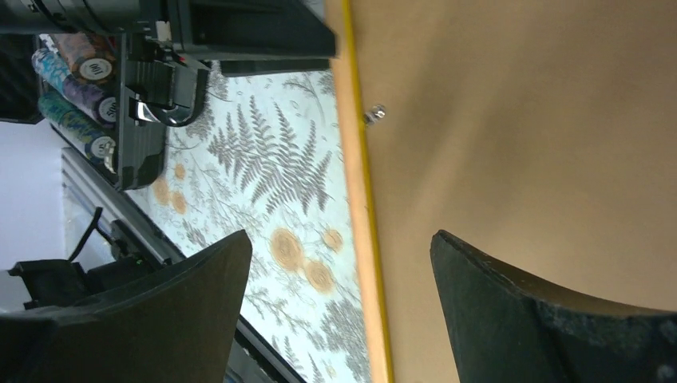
### how far forward along the gripper's pointing direction is the small metal clip at (374, 115) relative to the finger tips
Measure in cm. A rough figure will do. Use a full sentence.
The approach-axis offset between the TCP and the small metal clip at (374, 115) is 11 centimeters.

### Where is the small metal clip at (374, 115) left-right relative to the gripper fingers, and how far? Measure in cm. A rough figure will do. Use a full sentence.
I need to move sideways to line up with the small metal clip at (374, 115), and the move is 2 centimeters to the right.

